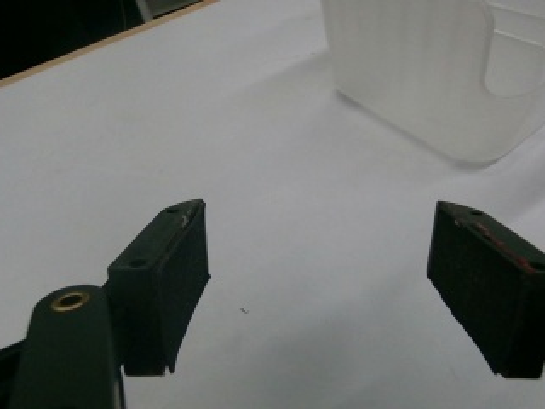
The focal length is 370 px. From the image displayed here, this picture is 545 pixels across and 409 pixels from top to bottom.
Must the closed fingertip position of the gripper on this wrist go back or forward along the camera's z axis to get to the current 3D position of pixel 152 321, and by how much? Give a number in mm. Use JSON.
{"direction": "back", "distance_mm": 42}

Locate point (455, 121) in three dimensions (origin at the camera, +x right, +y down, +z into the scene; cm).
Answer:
(9.8, -4.4, 19.4)

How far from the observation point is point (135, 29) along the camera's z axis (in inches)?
16.91

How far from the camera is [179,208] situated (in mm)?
97

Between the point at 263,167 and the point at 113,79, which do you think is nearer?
the point at 263,167

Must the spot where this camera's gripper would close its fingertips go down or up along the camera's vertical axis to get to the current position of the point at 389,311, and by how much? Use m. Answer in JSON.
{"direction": "down", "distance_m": 0.041}

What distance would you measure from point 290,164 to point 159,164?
0.093 m

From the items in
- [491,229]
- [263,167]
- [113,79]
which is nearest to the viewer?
[491,229]

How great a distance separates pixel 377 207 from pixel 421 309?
62 mm

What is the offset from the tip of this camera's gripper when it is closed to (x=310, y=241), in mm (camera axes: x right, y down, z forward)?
(7, 12, 84)

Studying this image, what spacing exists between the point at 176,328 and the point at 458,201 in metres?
0.171

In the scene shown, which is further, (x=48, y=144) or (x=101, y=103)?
(x=101, y=103)

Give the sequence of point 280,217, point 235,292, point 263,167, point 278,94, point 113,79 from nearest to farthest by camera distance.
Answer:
point 235,292, point 280,217, point 263,167, point 278,94, point 113,79

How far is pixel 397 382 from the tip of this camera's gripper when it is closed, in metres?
0.080

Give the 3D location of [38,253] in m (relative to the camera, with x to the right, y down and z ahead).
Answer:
(-0.140, 0.029, 0.225)

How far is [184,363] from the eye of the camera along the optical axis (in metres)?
0.166

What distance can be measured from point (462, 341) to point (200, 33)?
0.370 m

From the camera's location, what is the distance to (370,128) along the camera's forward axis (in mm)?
246

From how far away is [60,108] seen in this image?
1.096ft

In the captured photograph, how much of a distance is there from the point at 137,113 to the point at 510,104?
10.36 inches

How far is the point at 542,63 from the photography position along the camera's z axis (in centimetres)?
17.0

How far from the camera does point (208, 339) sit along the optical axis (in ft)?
0.562

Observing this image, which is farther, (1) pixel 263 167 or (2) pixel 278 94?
(2) pixel 278 94

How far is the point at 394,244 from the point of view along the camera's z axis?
18.7 cm

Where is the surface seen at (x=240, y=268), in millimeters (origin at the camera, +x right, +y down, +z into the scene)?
(-16, 33, 194)

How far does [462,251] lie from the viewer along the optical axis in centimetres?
8.8
